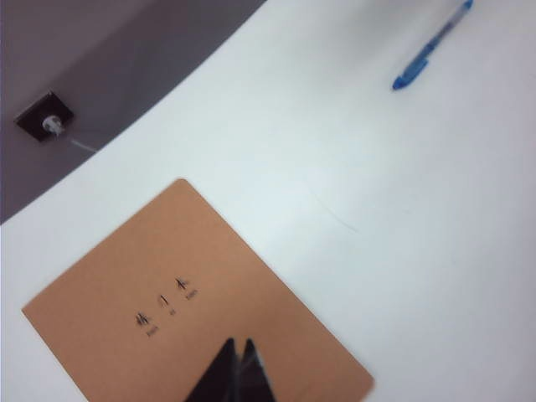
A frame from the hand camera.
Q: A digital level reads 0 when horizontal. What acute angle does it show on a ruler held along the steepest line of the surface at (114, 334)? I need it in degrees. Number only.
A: 0
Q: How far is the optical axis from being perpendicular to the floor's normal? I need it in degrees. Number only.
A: 72
